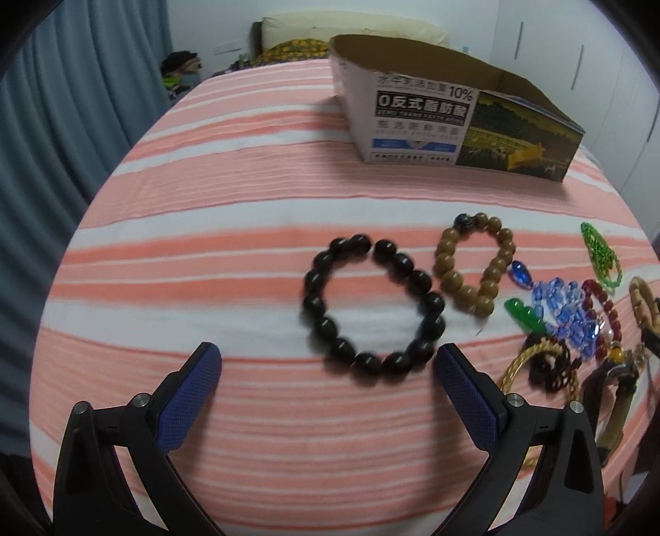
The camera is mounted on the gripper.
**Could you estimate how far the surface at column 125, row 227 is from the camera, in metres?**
0.158 metres

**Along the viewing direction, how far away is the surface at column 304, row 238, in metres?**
0.147 metres

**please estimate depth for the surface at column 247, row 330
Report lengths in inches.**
4.6 inches

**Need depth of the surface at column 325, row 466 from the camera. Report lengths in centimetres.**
8.2 centimetres

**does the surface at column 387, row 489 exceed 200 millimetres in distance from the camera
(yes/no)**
no

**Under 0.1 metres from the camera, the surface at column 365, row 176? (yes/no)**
no

